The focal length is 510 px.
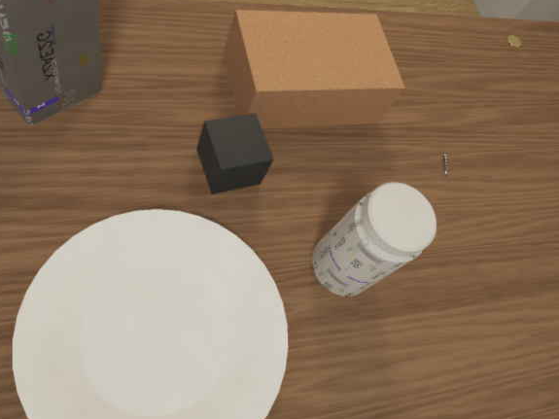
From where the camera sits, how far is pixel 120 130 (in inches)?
19.02

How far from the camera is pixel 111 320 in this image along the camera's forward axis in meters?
0.408

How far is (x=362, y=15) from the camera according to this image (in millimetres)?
546

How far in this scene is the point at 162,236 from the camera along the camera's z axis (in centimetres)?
43.8

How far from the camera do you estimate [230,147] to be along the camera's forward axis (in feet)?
1.479

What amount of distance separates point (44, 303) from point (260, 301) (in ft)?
0.557

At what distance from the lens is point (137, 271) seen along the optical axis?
1.410 ft

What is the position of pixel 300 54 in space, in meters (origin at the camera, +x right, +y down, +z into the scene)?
(0.021, -0.152, 0.498)

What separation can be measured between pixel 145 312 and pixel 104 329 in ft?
0.110

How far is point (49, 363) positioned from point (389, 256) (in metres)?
0.263

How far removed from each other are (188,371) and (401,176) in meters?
0.301

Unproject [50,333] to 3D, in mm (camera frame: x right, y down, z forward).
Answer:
(-173, 94, 383)

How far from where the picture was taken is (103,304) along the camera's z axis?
1.349 feet

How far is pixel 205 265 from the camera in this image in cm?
44.4

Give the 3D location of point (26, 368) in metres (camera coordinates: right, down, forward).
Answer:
(-0.180, 0.113, 0.363)

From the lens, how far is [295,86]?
1.573ft
